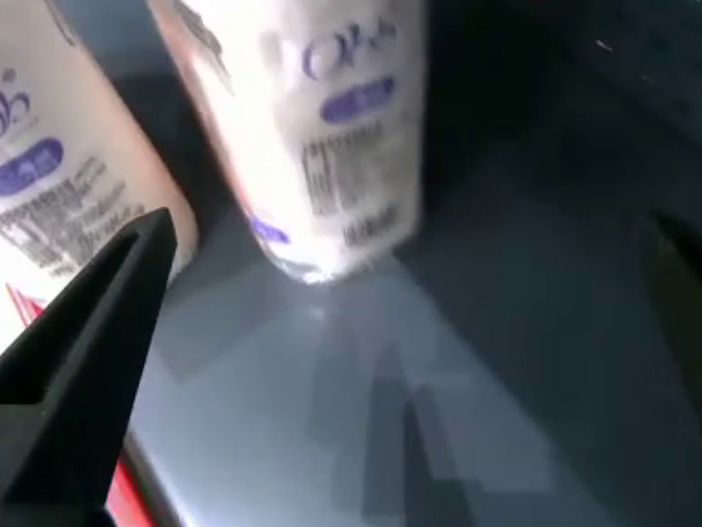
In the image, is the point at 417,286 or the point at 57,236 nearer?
the point at 57,236

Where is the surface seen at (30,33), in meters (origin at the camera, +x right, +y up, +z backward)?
(-0.085, 0.061, -0.158)

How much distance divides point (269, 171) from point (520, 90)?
0.564 feet

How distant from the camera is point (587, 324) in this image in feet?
0.831

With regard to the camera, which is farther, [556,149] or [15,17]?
[556,149]

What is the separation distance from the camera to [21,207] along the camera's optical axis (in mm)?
186

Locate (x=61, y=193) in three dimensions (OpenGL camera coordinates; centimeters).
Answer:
(-9.2, 2.3, -19.2)

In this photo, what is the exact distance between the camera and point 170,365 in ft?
0.839

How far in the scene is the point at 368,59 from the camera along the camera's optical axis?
0.538ft

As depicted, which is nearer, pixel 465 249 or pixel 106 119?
pixel 106 119

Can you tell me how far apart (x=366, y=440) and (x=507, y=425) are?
0.055 m

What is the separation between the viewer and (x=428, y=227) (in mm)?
277

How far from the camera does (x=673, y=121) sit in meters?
0.277

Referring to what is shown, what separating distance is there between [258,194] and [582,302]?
0.146m

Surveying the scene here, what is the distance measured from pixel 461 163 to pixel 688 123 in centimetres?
10.3

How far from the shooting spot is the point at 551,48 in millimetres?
316

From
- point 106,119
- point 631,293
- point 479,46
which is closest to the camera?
point 106,119

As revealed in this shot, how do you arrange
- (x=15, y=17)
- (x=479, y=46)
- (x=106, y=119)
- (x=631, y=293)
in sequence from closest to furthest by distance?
(x=15, y=17) → (x=106, y=119) → (x=631, y=293) → (x=479, y=46)

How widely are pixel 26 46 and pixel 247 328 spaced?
0.460 ft

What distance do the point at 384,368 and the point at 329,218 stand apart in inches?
2.74

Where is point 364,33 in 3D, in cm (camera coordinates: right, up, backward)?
(0.3, 6.0, -15.5)

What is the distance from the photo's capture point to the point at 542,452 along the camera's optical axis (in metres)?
0.232

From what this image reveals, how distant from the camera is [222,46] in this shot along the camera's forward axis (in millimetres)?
150
